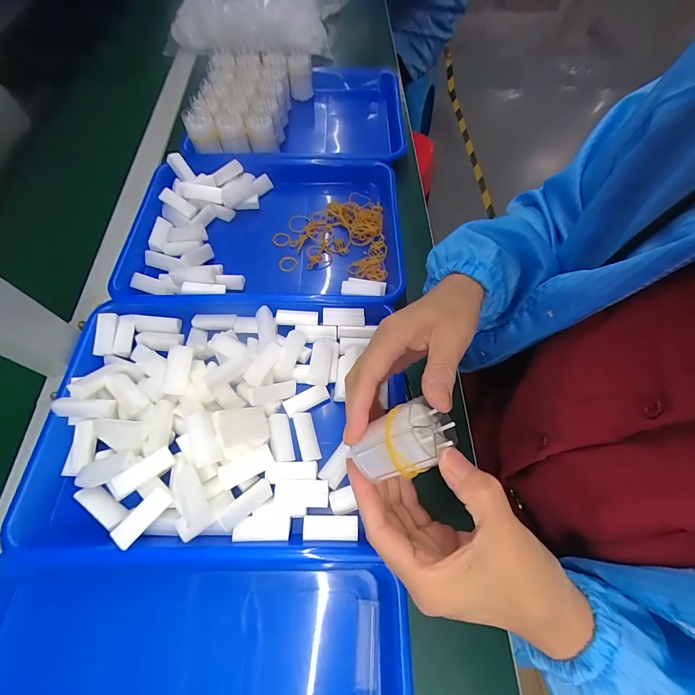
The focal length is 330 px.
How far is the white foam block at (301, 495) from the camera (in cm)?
28.3
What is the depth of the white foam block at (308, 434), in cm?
31.4
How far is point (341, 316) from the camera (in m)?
0.361
